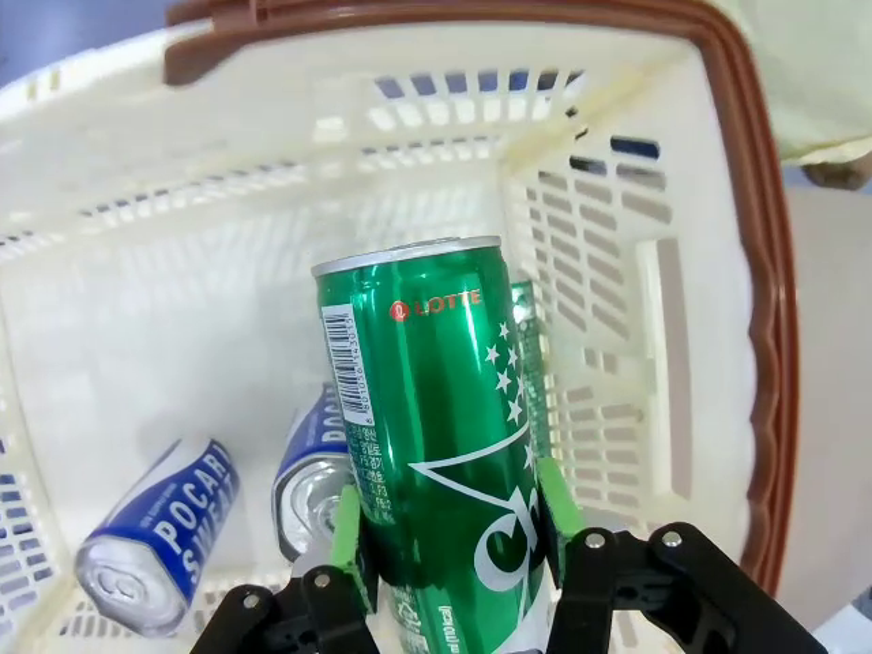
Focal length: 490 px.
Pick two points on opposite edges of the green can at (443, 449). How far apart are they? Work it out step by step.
Real size ~ 4.4 cm
Edges: (354, 464), (529, 436)
Size in the image = sqrt((529 - 354)**2 + (464 - 436)**2) = 177 px
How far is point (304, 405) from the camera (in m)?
0.290
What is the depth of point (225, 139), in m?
0.158
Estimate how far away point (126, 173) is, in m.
0.161
